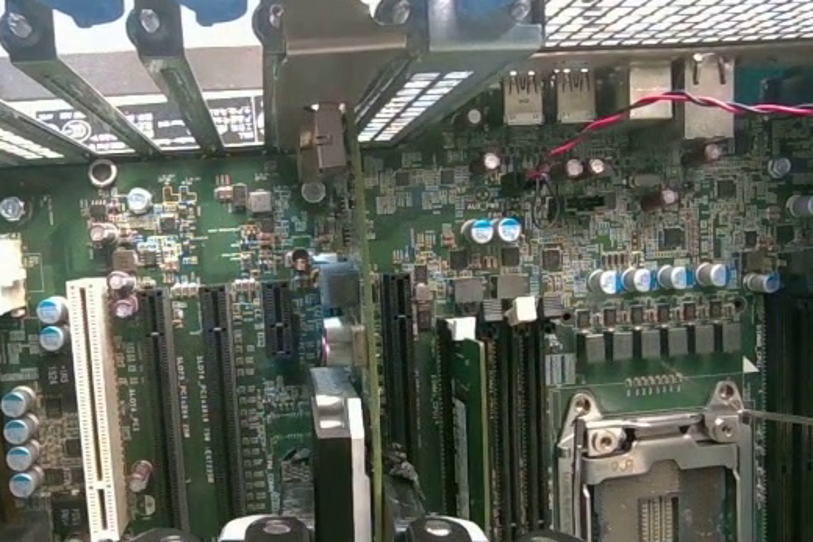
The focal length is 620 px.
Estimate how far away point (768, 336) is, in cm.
22.6
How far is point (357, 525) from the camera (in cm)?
13.1
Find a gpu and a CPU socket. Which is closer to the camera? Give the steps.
Gpu: at (344, 449), depth ~ 12.8 cm
CPU socket: at (662, 489), depth ~ 22.5 cm
Depths: 12.8 < 22.5
Closer: gpu
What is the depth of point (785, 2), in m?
0.150
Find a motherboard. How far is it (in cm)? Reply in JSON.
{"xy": [210, 222], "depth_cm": 20.9}
